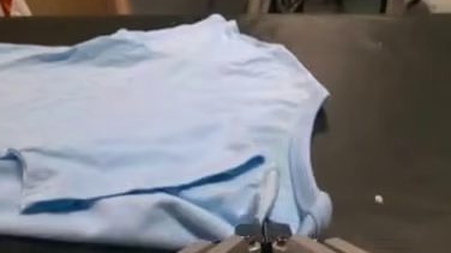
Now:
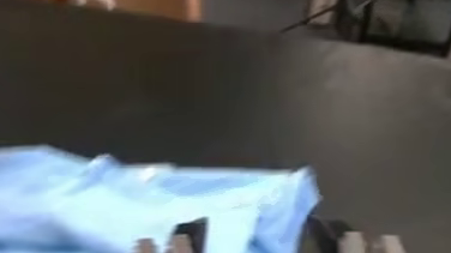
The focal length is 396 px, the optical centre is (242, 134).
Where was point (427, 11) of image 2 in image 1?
[355, 8]
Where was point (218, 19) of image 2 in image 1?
hidden
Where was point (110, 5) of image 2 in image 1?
hidden
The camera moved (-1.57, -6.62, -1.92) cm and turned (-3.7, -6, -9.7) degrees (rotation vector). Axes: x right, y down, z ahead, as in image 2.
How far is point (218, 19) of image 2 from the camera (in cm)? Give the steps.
In image 1: hidden, so can't triangulate
Depth: about 265.1 cm
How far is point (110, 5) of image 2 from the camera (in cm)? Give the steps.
In image 1: hidden, so can't triangulate
Depth: about 131.8 cm
